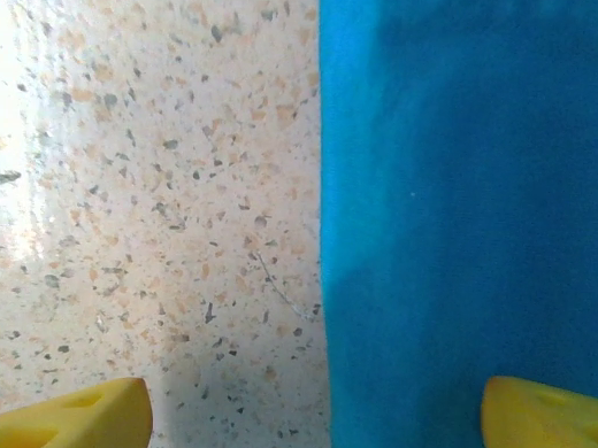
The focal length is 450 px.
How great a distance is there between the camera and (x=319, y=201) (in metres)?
0.107

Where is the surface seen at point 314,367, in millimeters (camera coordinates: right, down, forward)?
(4, 37, 116)

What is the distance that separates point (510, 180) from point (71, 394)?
0.333 ft

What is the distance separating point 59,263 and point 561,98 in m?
0.122

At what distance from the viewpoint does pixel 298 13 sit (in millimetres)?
98

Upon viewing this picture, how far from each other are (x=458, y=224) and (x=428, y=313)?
0.071ft

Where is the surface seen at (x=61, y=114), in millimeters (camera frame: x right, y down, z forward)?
(-52, -24, 100)

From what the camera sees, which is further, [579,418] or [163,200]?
[163,200]

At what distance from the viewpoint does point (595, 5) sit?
95 mm

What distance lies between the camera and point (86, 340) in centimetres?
11.2

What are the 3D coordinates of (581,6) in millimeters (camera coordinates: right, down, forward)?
(61, -47, 95)

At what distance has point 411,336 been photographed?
0.104 m

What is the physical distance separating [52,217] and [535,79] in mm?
114

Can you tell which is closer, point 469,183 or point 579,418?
point 579,418

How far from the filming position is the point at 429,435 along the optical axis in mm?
107

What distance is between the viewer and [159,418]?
11.7cm

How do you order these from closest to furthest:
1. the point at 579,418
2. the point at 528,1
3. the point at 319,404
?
the point at 579,418, the point at 528,1, the point at 319,404

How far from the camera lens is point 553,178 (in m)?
0.103

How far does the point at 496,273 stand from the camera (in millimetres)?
105

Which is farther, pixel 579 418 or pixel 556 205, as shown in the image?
pixel 556 205

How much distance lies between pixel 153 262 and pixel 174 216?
0.012m

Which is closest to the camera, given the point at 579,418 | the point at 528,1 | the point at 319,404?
the point at 579,418
